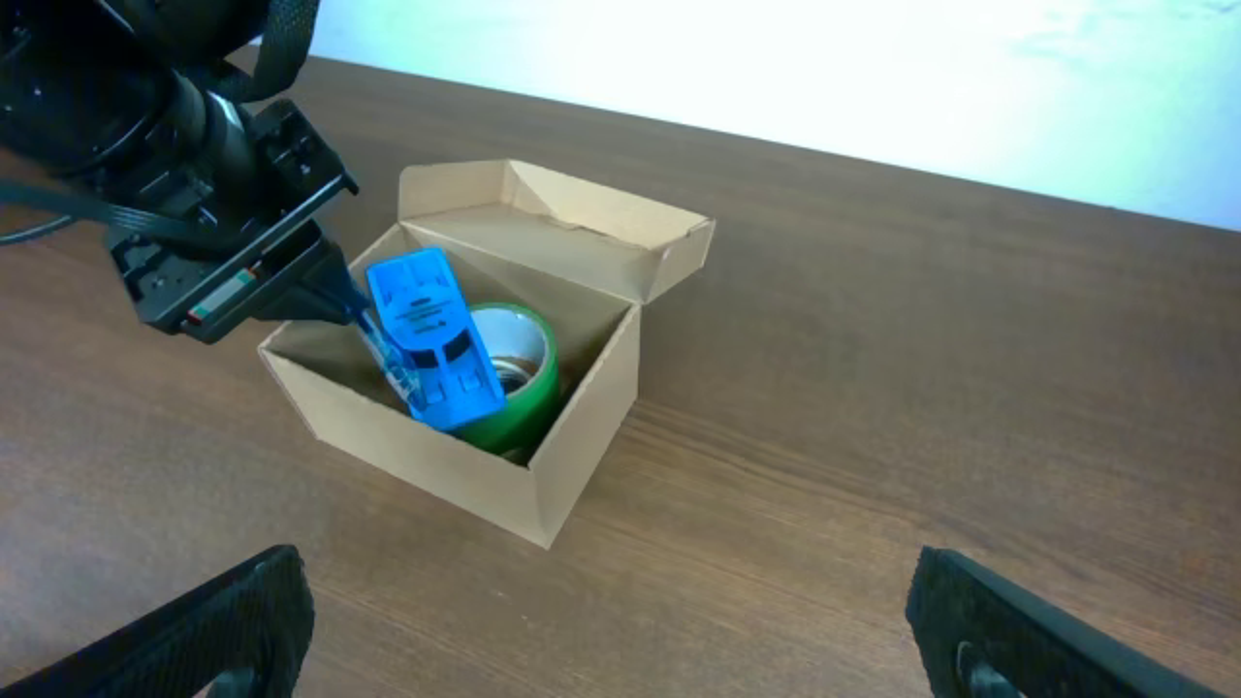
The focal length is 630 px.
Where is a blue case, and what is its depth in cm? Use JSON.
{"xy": [454, 398], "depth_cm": 36.8}
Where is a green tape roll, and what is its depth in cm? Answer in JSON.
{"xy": [518, 340], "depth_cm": 43.1}
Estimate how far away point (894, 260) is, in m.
0.575
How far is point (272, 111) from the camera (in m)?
0.281
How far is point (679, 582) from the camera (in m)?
0.384
